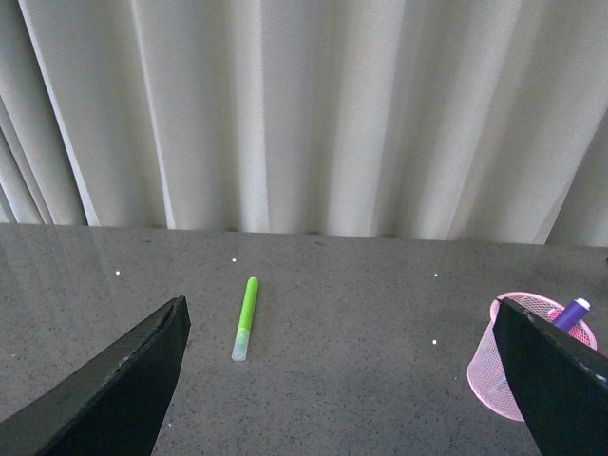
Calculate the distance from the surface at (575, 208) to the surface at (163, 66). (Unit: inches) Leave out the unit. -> 27.7
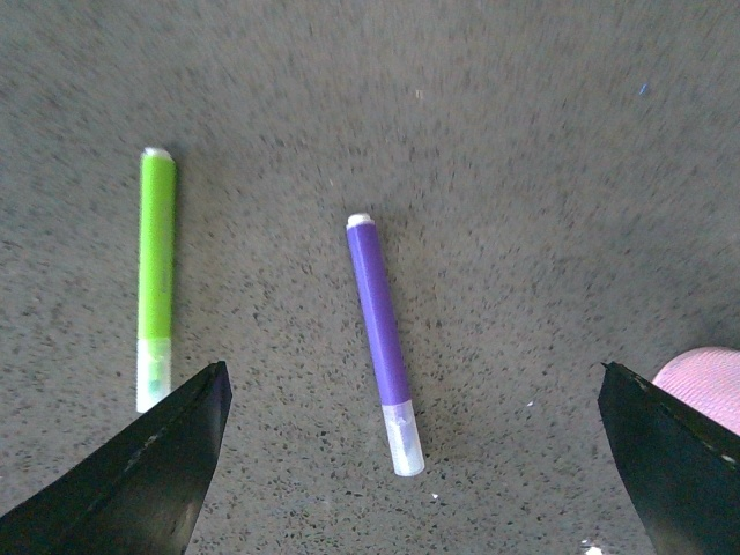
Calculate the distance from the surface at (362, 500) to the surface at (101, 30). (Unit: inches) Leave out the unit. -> 11.4
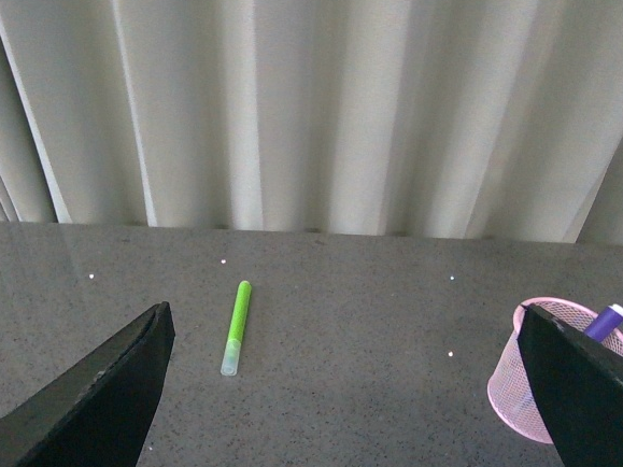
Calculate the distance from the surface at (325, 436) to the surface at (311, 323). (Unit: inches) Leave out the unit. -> 5.5
